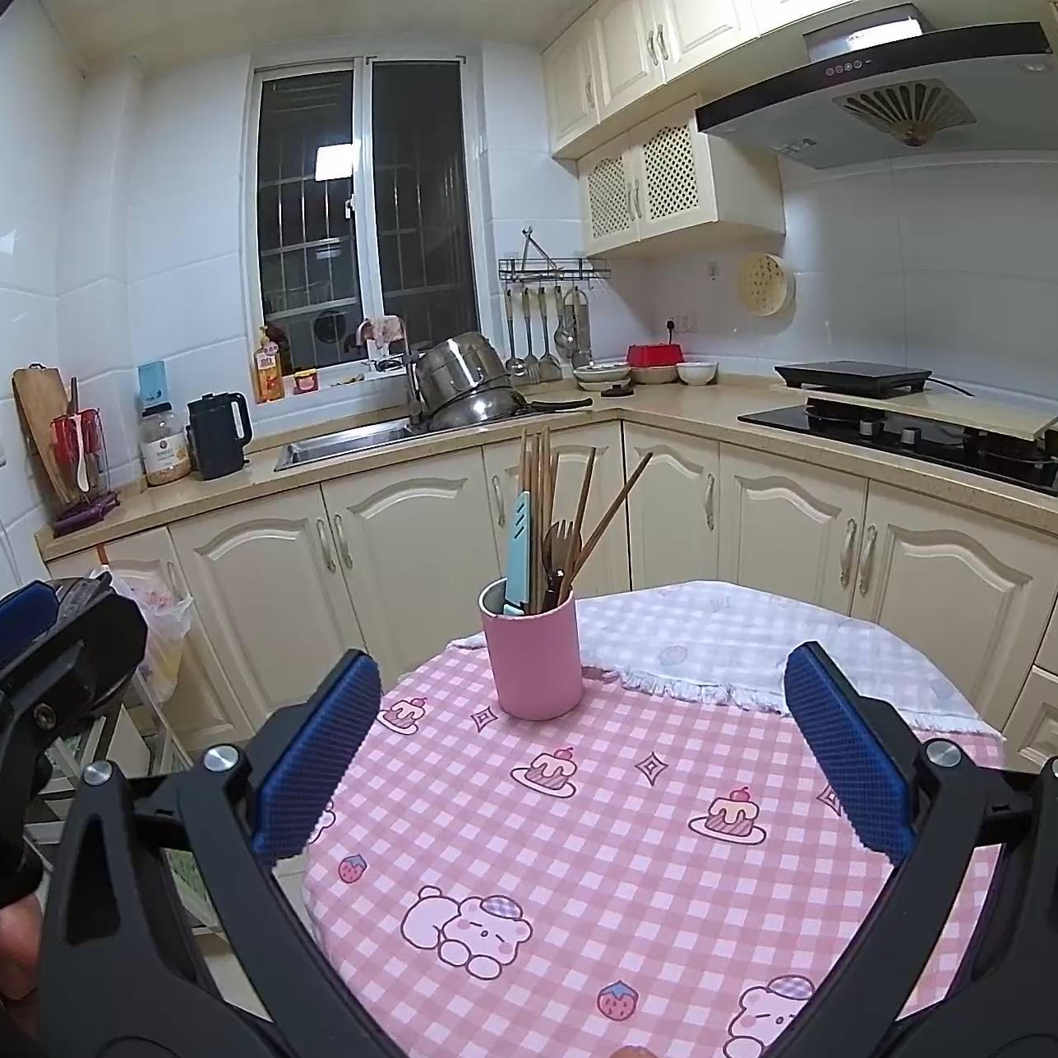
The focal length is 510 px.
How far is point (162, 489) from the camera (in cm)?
110.5
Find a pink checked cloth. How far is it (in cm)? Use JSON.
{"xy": [641, 870], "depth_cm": 26.7}
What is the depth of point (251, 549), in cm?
104.6
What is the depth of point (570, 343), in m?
1.936
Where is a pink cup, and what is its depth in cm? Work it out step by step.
Pixel: (531, 651)
Edges: (488, 653), (578, 644)
Apparent size = √((578 − 488)² + (653 − 644)²) = 90 px
True size ≈ 7.6 cm
Depth = focal length × true size ÷ apparent size = 510 × 7.6 ÷ 90 = 43.1 cm
